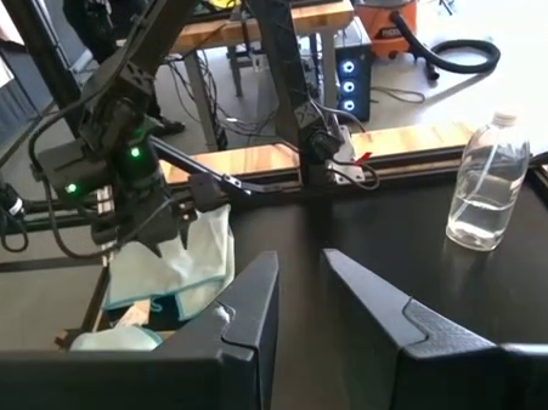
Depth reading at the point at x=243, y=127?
2.37 m.
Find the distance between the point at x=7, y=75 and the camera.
3.03 m.
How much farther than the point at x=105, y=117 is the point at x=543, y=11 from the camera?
2.89 m.
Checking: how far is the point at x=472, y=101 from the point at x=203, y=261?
2.42 m.
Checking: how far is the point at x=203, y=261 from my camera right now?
0.62 m.
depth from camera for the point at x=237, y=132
2.34 m.
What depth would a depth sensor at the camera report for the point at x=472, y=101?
2.49 m.
